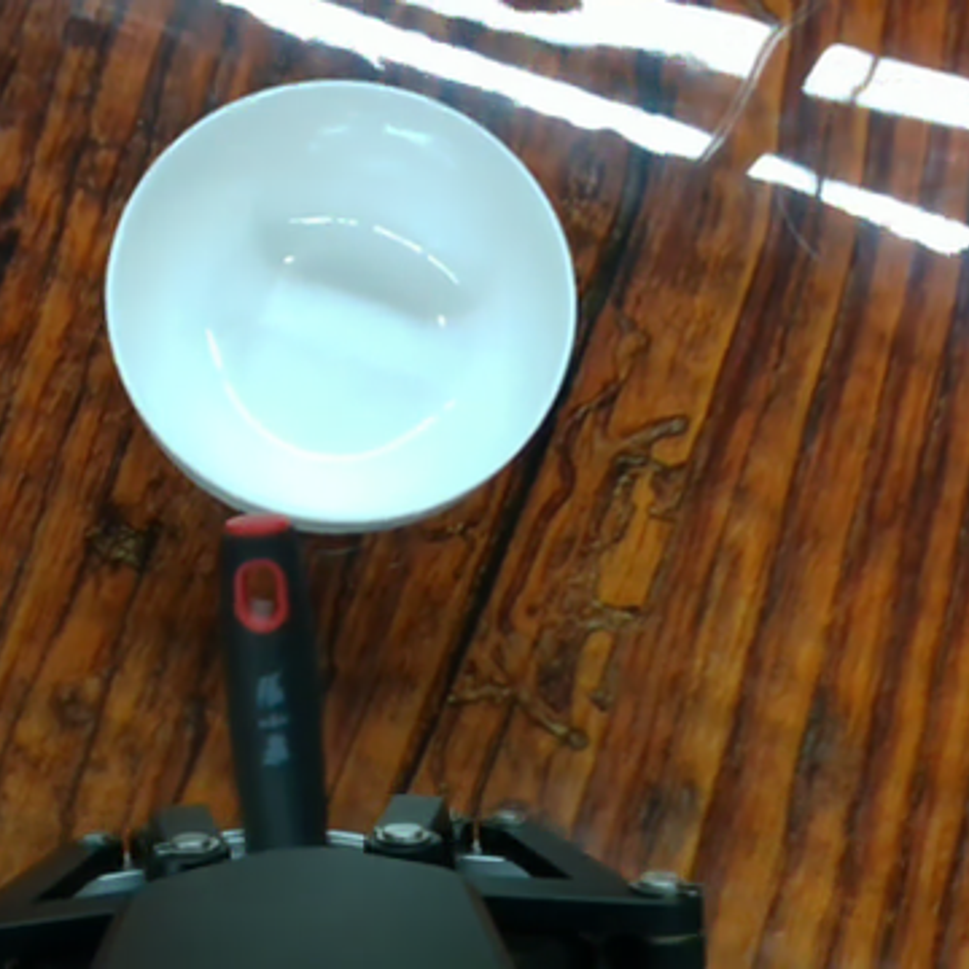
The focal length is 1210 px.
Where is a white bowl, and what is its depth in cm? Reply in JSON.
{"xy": [340, 297], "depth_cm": 46.4}
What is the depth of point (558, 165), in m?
0.493
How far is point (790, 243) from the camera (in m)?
0.491
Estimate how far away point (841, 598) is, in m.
0.460
